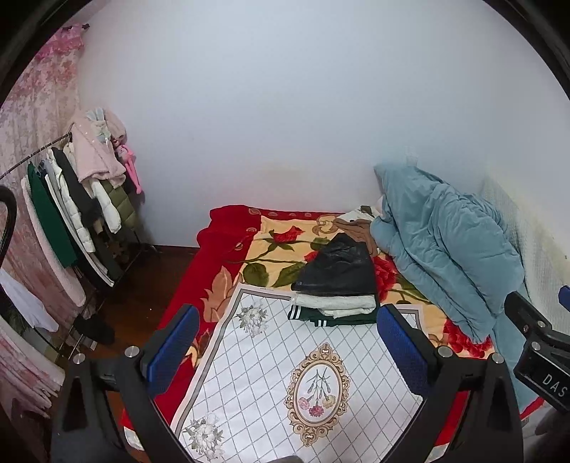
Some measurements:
<question>Depth comparison between the spot at pixel [319, 174] and the spot at pixel [413, 306]: which is farther?</question>
<answer>The spot at pixel [319, 174].</answer>
<question>Give the depth of the spot at pixel [329, 363] relative to the camera. A rough figure will do.</question>
<answer>61cm.</answer>
<question>Locate a black garment and estimate the distance from the camera (cm). Don't guess: give "null" if it isn't shown.</question>
<answer>[338, 269], 72cm</answer>
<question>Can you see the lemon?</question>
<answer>No.</answer>
<question>Quick check: how far is the spot at pixel [385, 112] from the blue quilt at [445, 249]? A rough figure will do. Don't guess: give "null" if it isn't shown.</question>
<answer>75cm.</answer>
